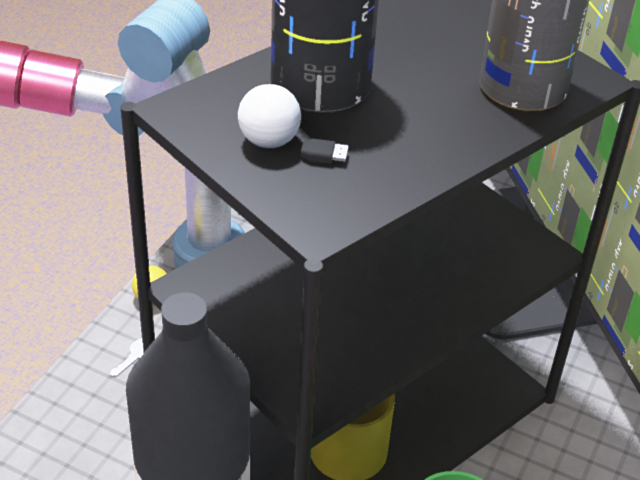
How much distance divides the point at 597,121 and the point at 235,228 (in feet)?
1.326

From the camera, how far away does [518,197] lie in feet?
4.338

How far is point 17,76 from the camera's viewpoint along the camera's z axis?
4.142 ft

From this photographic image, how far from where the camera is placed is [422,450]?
41.31 inches

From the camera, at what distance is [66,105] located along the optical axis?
1.280 metres

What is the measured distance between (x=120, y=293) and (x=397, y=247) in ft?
1.154

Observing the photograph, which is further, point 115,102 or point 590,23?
point 115,102

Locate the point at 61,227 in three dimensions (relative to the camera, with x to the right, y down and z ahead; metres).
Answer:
(-0.597, -0.029, 2.631)

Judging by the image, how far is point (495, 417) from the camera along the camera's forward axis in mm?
1081

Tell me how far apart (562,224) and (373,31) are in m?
0.419

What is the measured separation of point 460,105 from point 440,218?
198 millimetres

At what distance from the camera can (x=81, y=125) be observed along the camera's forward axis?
2.915 metres

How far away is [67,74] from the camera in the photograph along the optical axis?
1272 millimetres

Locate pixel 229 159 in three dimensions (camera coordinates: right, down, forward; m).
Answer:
(-0.061, -0.055, 0.774)

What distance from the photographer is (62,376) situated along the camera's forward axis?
111.0 centimetres

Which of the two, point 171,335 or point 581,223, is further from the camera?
point 581,223

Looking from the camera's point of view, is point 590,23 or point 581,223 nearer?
point 590,23
